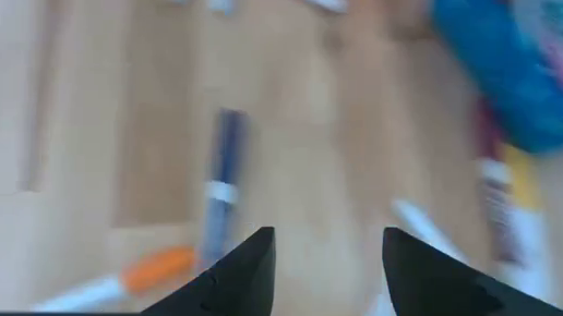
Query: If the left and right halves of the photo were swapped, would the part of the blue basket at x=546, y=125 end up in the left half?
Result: yes
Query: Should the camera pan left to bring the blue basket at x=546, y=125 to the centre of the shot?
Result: no
